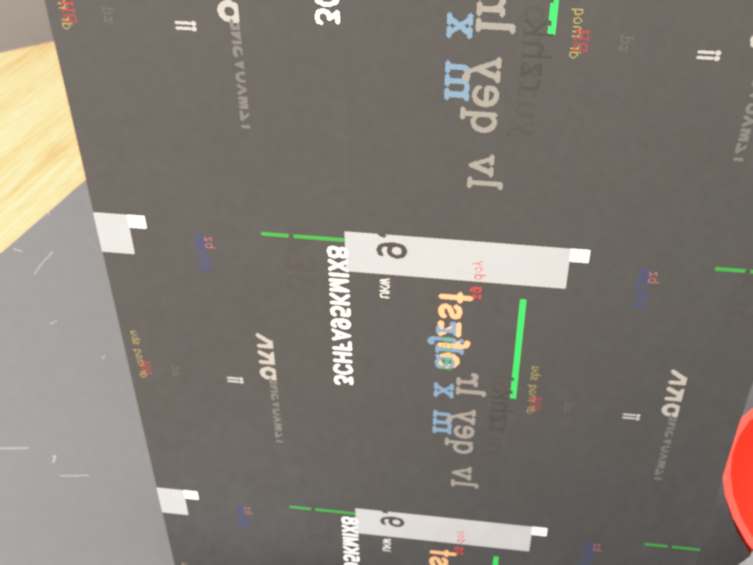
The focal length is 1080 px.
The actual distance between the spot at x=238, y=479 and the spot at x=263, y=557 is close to 4.7 centimeters.
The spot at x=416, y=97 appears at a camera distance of 27.5 centimeters.
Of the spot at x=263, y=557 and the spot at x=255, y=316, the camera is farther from the spot at x=263, y=557.
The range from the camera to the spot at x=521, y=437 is 35.4 centimeters.
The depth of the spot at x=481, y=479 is 37.1 centimeters.
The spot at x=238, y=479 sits 38.9 centimeters from the camera.
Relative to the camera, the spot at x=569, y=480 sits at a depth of 36.5 centimeters.
